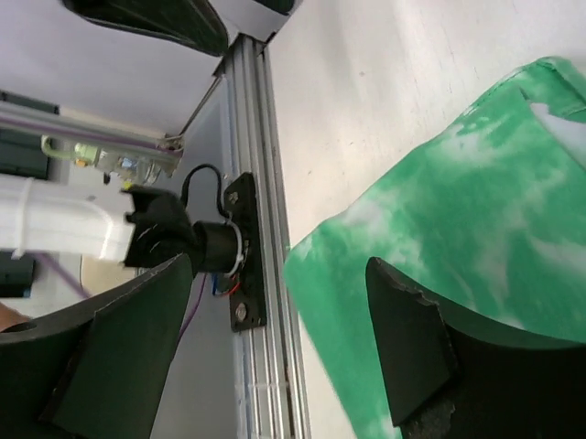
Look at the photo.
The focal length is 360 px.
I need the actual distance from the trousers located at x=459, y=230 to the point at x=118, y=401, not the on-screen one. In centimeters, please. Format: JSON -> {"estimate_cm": 15.9}
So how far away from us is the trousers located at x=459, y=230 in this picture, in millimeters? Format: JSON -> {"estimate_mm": 177}
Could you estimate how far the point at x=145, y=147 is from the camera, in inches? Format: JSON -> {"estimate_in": 26.9}
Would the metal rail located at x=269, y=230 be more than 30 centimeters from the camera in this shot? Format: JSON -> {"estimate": true}
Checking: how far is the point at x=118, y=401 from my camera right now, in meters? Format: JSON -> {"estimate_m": 0.088}
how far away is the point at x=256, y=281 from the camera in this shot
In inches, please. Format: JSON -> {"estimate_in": 16.3}
